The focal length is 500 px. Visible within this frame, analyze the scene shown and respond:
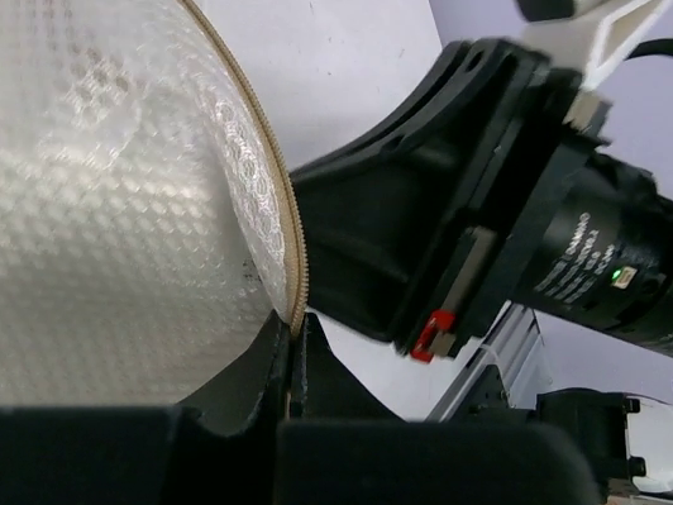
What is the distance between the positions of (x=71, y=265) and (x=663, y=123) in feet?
2.090

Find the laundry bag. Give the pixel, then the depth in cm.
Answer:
(66, 182), 15.3 cm

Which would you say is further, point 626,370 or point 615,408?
point 626,370

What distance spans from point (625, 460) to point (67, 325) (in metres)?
0.405

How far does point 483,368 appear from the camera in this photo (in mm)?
559

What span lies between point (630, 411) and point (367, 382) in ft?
0.698

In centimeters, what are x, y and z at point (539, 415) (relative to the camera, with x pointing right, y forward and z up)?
(18.5, 45.4, -14.9)

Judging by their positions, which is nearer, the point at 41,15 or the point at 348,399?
the point at 348,399

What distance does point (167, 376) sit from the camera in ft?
0.543

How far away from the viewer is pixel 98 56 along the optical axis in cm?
15.2

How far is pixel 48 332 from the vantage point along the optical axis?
16.2 centimetres

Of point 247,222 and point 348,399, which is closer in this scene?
point 348,399

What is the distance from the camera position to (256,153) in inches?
5.62

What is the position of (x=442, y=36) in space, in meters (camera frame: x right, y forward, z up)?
(0.141, 0.670, 0.289)

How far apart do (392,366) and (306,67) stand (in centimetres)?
25.5

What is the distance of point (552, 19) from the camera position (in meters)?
0.167

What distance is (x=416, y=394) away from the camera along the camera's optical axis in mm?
446

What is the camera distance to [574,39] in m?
0.155
